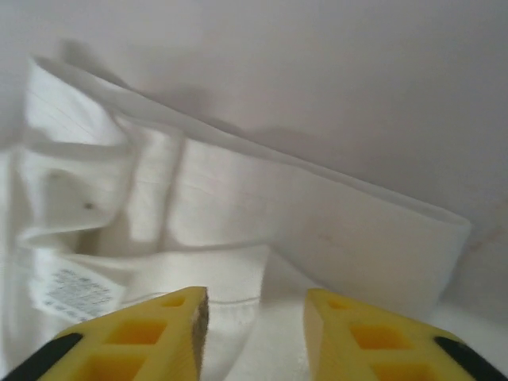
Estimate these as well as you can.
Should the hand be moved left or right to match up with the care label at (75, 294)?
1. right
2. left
2
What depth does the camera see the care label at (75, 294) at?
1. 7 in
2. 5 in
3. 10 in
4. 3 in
2
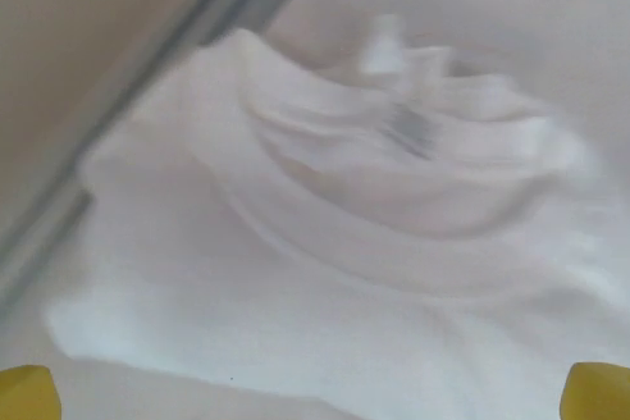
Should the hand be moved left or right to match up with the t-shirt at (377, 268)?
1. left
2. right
2
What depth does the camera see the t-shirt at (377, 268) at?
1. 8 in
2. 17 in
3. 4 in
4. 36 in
1
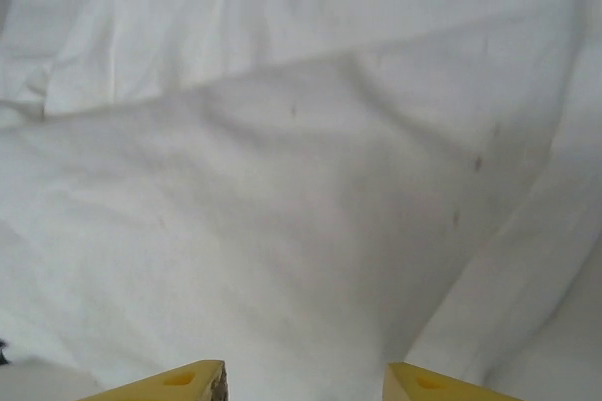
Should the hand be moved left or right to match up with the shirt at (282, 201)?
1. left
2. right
1
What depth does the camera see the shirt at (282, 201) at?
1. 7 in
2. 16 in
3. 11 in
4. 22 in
1
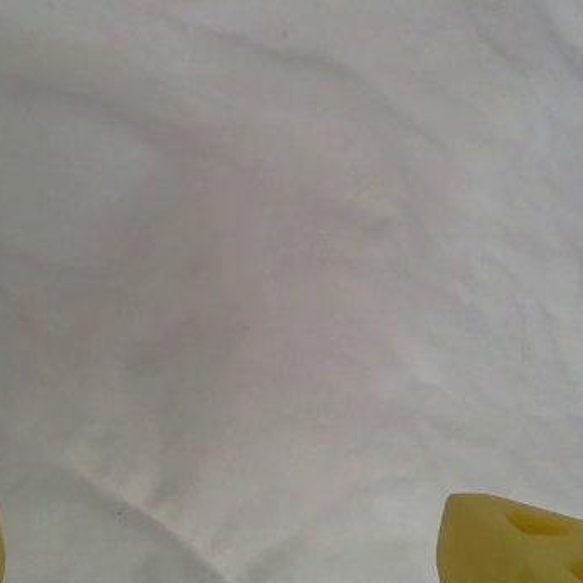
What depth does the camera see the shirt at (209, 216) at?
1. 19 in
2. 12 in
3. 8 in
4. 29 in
3
